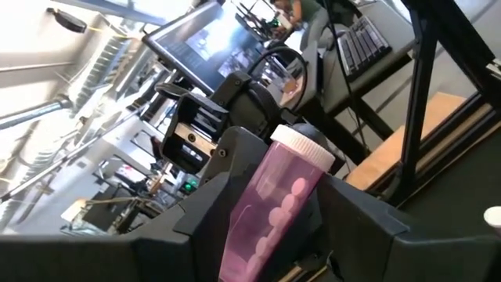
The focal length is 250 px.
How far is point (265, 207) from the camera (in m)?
0.102
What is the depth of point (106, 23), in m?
3.587
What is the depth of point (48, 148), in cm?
412.5
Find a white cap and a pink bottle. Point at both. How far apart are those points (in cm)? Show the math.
White cap: pixel (286, 135), depth ≈ 9.7 cm
Pink bottle: pixel (296, 161), depth ≈ 9.6 cm
Offset in the image plane ≈ 1.0 cm
Depth offset = 9.7 - 9.6 = 0.1 cm
Straight-line distance = √(offset in the image plane² + depth offset²) = √(1.0² + 0.1²) = 1.0 cm
